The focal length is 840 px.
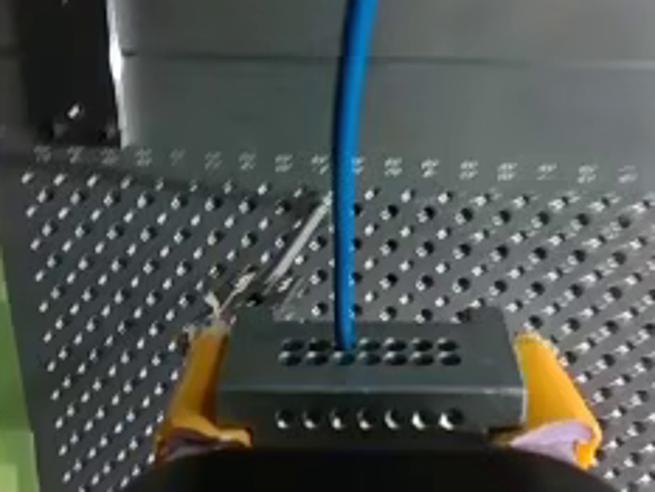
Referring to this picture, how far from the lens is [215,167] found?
1.533ft

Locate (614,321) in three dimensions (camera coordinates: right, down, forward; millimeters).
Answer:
(155, 41, 452)

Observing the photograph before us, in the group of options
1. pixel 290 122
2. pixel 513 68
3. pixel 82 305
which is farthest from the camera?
pixel 82 305

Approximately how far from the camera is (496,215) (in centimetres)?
44.7

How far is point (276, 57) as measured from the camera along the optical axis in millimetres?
439

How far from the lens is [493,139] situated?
0.430 metres

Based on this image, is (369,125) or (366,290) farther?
(366,290)

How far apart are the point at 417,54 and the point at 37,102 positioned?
0.691 ft

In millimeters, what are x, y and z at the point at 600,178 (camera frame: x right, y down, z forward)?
(139, -34, 427)

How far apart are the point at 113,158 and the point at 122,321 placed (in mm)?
101

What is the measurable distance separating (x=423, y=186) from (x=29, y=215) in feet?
0.759

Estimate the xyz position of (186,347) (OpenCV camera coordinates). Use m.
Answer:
(-0.084, 0.061, 0.513)

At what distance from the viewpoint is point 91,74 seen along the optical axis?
458 mm

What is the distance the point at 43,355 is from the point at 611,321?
0.341m

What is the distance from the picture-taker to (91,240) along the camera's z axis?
0.499 meters

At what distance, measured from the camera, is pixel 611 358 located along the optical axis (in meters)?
0.462

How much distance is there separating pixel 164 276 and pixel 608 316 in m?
0.251

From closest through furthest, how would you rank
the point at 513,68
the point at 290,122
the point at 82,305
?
the point at 513,68, the point at 290,122, the point at 82,305

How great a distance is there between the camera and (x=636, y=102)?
410mm

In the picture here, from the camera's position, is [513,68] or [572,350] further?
[572,350]

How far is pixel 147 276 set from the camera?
50.0 centimetres

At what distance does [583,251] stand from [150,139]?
9.53 inches
